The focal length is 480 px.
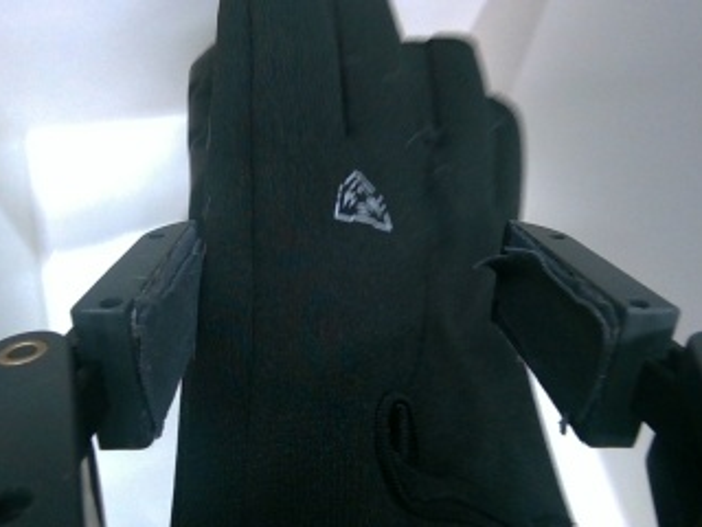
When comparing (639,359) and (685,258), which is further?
(685,258)

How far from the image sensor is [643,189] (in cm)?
26.0

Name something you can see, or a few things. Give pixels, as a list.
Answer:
- glove (316, 273)

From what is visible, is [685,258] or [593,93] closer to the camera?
[685,258]

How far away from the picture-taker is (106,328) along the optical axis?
70mm

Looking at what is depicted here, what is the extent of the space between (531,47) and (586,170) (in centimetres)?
7.8

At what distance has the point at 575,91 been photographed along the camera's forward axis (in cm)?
27.2

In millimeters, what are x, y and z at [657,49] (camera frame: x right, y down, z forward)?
(181, -127, 292)

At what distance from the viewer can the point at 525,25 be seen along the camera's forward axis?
279 mm

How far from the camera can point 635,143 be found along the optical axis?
0.268m

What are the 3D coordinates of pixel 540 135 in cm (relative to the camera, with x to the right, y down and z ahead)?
(10.0, -6.8, 25.9)

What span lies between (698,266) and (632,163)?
0.062 meters

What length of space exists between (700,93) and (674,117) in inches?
1.09

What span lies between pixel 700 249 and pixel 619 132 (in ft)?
0.241

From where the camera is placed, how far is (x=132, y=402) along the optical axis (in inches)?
2.93

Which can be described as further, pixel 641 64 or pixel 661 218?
pixel 641 64

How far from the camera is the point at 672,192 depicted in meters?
0.263

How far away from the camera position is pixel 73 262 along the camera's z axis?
0.643ft
